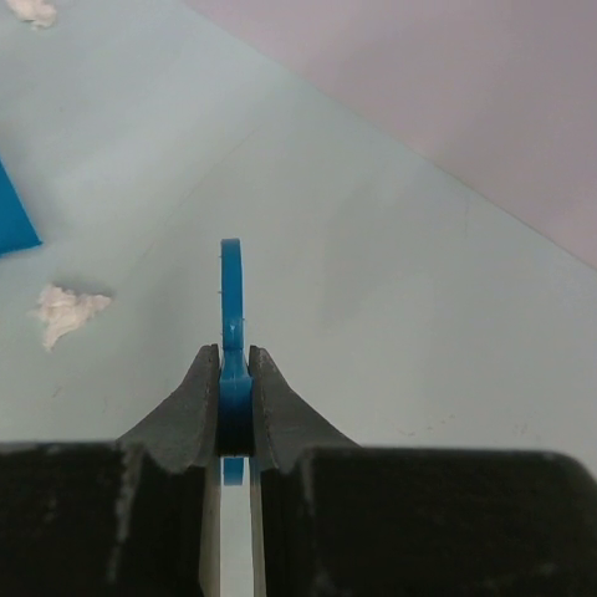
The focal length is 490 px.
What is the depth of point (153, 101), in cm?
54.6
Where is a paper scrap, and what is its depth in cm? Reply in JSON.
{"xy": [65, 310], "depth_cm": 41.8}
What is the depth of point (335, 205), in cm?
52.3
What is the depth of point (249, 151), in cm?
53.7
